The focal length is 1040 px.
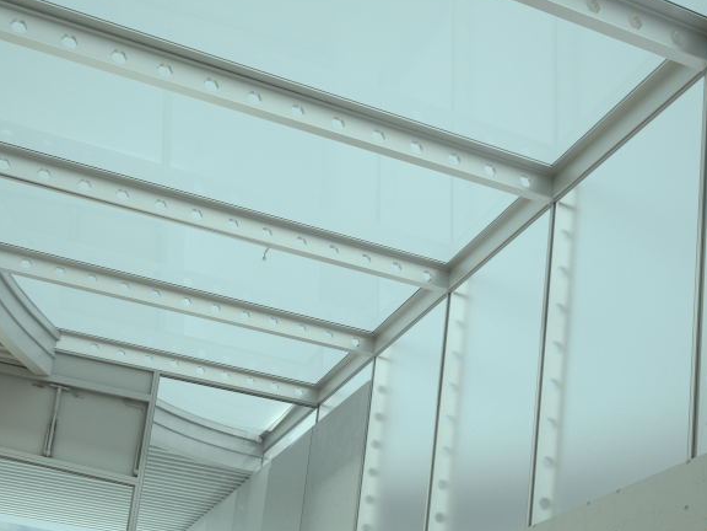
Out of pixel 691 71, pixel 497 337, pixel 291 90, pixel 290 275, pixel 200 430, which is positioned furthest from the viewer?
pixel 200 430

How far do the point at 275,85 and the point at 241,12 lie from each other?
0.66 m

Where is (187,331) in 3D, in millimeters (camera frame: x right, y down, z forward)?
(-1784, 690, 11570)

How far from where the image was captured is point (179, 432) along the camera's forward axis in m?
11.8

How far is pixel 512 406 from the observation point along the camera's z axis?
26.1 ft

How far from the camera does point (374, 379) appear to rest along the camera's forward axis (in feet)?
36.2

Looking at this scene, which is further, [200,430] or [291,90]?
[200,430]

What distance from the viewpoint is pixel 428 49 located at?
7381 mm

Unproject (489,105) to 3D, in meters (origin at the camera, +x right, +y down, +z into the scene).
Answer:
(0.93, -1.03, 7.82)

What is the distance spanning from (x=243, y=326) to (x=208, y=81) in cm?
348

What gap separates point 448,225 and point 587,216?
1.67 metres

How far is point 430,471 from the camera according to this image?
8971 mm

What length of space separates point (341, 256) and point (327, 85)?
2.06 m

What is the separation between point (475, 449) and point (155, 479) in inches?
181

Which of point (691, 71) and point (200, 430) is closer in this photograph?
point (691, 71)

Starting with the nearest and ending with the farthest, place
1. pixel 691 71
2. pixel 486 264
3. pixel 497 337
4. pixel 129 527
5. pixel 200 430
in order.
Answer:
pixel 691 71
pixel 497 337
pixel 486 264
pixel 129 527
pixel 200 430

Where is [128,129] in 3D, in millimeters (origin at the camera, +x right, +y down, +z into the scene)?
(-1646, -926, 8376)

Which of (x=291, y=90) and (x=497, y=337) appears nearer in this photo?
(x=291, y=90)

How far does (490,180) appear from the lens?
8200 mm

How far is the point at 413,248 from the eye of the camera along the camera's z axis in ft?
31.6

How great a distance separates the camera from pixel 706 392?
5.83 m

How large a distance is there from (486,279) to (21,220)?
160 inches

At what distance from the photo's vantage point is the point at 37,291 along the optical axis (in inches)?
432
